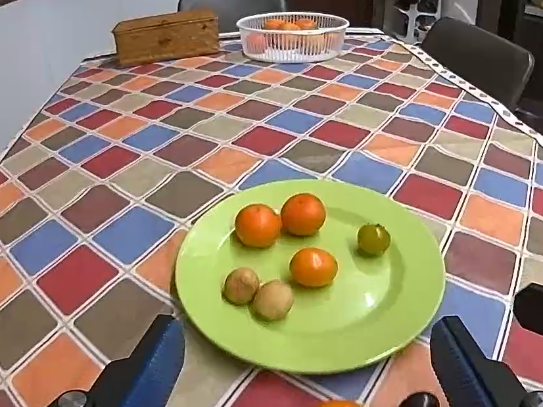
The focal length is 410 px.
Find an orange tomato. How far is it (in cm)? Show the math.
Position in the image: (313, 268)
Edge pixels: (289, 267), (337, 267)
Span in the image = 337 - 289 = 48 px
Physical span ≈ 3.7 cm
Depth = focal length × physical span / span in the image = 410 × 3.7 / 48 = 31.6 cm
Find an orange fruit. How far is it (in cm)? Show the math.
Position in the image: (302, 215)
Edge pixels: (280, 218), (325, 211)
Span in the image = √((325 - 280)² + (218 - 211)²) = 46 px
Physical span ≈ 4.0 cm
Depth = focal length × physical span / span in the image = 410 × 4.0 / 46 = 35.7 cm
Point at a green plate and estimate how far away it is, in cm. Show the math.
Position in the image: (382, 301)
Edge pixels: (175, 276), (444, 276)
Span in the image = 444 - 175 = 269 px
Physical span ≈ 21.5 cm
Depth = focal length × physical span / span in the image = 410 × 21.5 / 269 = 32.8 cm
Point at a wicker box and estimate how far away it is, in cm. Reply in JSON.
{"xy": [181, 33], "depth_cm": 84.9}
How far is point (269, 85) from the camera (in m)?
0.71
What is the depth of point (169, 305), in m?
0.31
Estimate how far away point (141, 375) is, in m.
0.09
